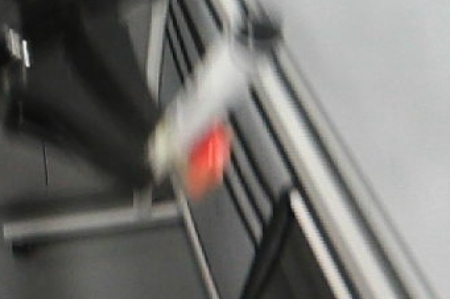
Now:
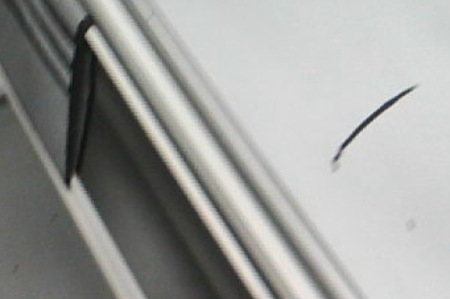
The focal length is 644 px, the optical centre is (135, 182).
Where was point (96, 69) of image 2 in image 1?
[290, 230]
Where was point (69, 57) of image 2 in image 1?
[265, 216]
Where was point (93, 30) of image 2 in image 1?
[296, 196]
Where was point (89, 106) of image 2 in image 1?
[273, 260]
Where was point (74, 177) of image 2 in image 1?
out of view
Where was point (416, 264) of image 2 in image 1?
out of view
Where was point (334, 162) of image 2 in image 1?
out of view
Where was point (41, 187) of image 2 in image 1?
out of view
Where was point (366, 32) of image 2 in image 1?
out of view
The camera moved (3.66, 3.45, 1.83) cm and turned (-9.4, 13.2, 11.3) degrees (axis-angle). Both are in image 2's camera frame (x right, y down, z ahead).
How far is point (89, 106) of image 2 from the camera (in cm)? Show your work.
In image 1: (273, 260)
Lens distortion: small
With the camera's turn undone = (273, 260) rotated by (9.4, -13.2, -11.3) degrees = (125, 140)
Shift in x = 125 − 89 = 36 px
Pixels from centre = 125 − 135 = -10 px
Depth = (focal length × move right − pixels from centre × move ahead) ÷ shift = (644 × 3.66 − (-10) × 1.83) ÷ 36 = (2357.04 − (-18.3)) ÷ 36 = 2375.34 ÷ 36 = 66.0 cm
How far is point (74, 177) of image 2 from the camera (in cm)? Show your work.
In image 1: out of view, so can't triangulate
Depth by eye ≈ 77.5 cm
